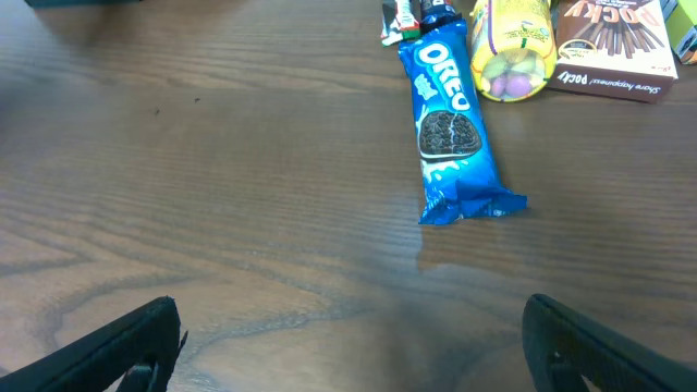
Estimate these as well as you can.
Q1. What is the direct line distance between the surface at (444, 256) and the surface at (517, 46)?
A1. around 0.147 m

Q2. What's the depth to the surface at (61, 207)?
A2. around 0.271 m

Q3. Checking: how far is the surface at (517, 46) from my camera right now?
A3. around 0.232 m

Q4. What distance is there between the surface at (190, 159) and the surface at (573, 323)?
A4. around 0.275 m

Q5. In this photo, does the surface at (190, 159) lie less than 0.4 m from the point the shot was taken from? (yes/no)
A5. yes

Q6. Tell me the distance from the viewpoint to the surface at (444, 256).
A6. around 0.209 m

